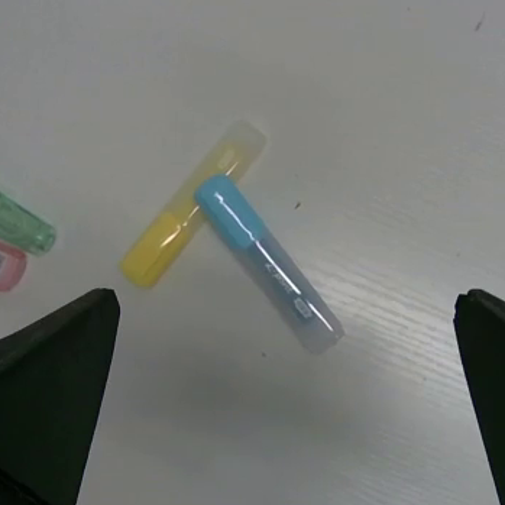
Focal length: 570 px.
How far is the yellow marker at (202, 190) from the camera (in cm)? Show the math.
Actual size ≈ 11.8 cm
Endpoints: (132, 279), (254, 127)
Apparent size = √((254 − 132)² + (279 − 127)²) = 195 px
Depth = focal length × actual size / apparent size = 570 × 11.8 / 195 = 34.5 cm
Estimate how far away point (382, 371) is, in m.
0.33
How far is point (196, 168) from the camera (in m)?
0.35
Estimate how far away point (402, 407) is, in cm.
32.2
